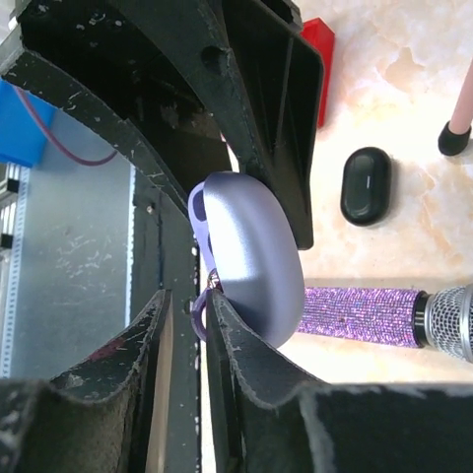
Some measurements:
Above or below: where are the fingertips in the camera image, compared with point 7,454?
The fingertips appear above point 7,454 in the camera image.
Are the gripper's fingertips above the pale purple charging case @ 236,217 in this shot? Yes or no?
No.
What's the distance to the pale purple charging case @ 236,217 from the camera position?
The pale purple charging case @ 236,217 sits about 130 mm away.
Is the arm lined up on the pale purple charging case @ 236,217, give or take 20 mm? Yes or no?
no
